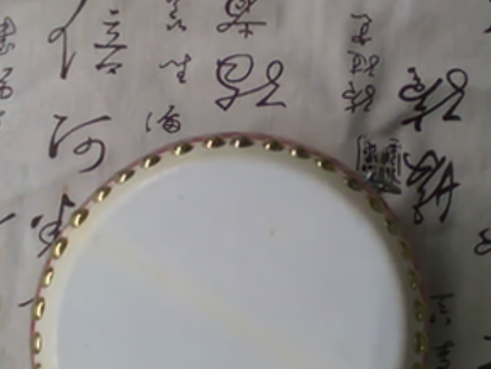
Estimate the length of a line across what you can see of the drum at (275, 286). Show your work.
True span ~ 15.5 cm
Opposite edges: (33, 310), (417, 272)
Apparent span = sqrt((417 - 33)**2 + (310 - 272)**2) = 386 px
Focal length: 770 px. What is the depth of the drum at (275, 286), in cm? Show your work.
Distance = focal length * true span / apparent span = 770 * 15.5 / 386 = 30.9 cm
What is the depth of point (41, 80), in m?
0.425
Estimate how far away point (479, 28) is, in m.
0.426
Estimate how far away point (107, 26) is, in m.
0.428
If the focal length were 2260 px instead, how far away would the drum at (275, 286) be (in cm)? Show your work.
Distance = focal length * true span / apparent span = 2260 * 15.5 / 386 = 90.8 cm
